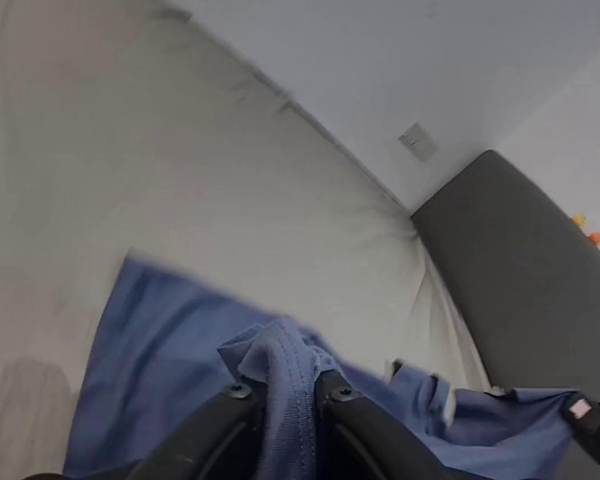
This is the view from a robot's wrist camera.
The range from the camera to pixel x=574, y=315 is 65.8 cm.
The photo places pixel x=457, y=245 at a depth of 115.4 cm.
Comparing pixel x=519, y=252 and pixel x=73, y=16, the smaller distance from the camera belongs to pixel x=73, y=16.
Comparing how far pixel x=436, y=160 and pixel x=109, y=0 are from the camera, the farther is pixel x=436, y=160.
